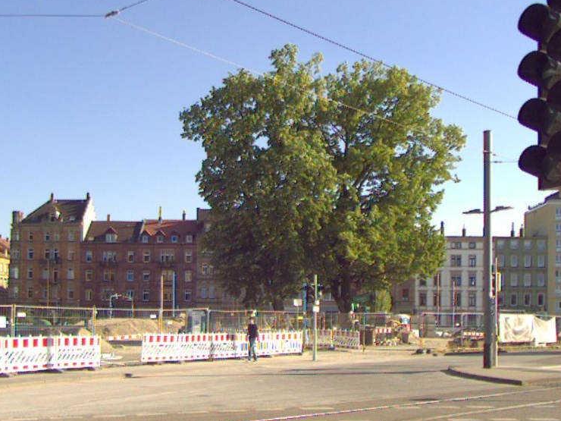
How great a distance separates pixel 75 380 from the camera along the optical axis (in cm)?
1800

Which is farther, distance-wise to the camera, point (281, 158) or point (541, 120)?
point (281, 158)

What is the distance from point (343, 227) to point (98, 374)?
31.7m

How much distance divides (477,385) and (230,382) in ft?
17.9

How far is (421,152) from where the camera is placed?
6264 cm

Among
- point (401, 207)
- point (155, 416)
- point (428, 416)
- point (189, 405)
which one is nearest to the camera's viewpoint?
point (155, 416)

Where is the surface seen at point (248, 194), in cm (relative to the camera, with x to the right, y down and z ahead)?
(-232, -102, 5293)

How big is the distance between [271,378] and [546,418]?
27.1 ft

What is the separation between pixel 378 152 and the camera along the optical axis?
181ft

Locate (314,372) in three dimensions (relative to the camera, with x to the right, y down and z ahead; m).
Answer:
(0.96, 4.30, 20.54)

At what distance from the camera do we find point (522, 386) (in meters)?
16.4

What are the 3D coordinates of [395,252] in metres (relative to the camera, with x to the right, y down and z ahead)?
(8.20, 3.02, 54.60)

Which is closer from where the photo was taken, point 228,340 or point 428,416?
point 428,416

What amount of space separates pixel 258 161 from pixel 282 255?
21.2ft

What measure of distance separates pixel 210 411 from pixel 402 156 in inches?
1960

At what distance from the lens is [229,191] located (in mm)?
53656

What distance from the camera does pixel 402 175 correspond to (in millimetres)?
56790

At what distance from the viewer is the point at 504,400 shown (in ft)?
45.3

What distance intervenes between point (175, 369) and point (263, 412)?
10690 mm

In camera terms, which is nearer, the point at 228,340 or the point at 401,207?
the point at 228,340

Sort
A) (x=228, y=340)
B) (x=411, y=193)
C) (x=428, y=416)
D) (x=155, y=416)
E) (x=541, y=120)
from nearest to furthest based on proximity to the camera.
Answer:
(x=541, y=120)
(x=155, y=416)
(x=428, y=416)
(x=228, y=340)
(x=411, y=193)

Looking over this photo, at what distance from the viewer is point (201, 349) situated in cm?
2968

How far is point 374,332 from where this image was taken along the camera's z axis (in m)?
49.8
